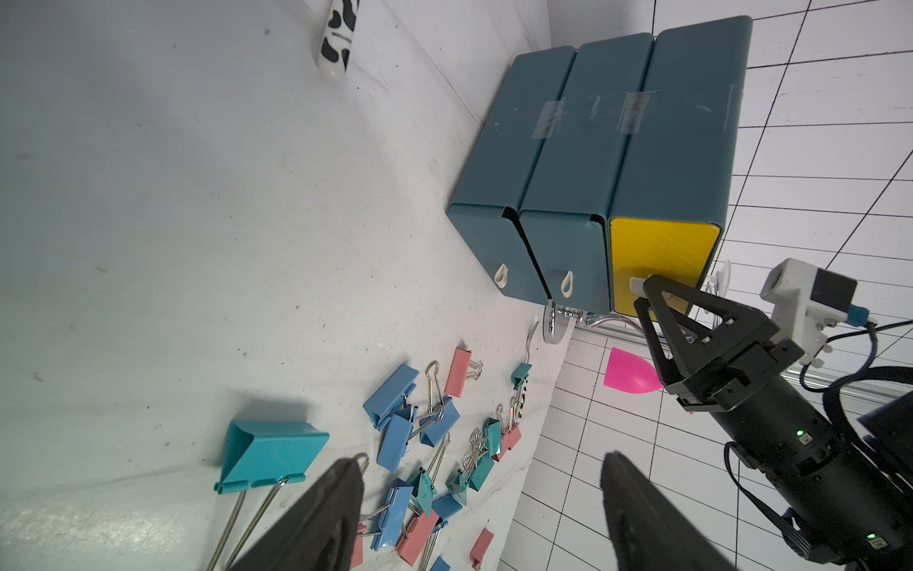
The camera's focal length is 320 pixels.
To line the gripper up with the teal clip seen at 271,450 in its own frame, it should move 11.5 cm to the left and 7.3 cm down.
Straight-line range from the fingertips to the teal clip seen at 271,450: 14.9 cm.
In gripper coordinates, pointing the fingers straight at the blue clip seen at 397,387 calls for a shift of 6.5 cm to the left and 11.4 cm down.
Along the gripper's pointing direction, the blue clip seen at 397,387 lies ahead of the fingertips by 15.3 cm.
